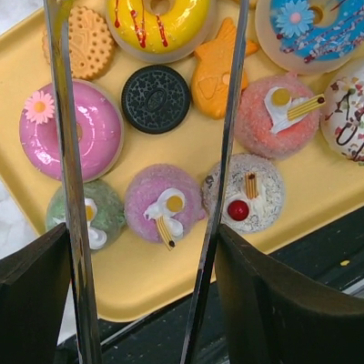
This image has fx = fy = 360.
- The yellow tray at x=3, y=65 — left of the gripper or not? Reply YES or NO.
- YES
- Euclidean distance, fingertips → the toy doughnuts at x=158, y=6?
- about 15.7 cm
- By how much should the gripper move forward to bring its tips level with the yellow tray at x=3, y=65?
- about 14.4 cm
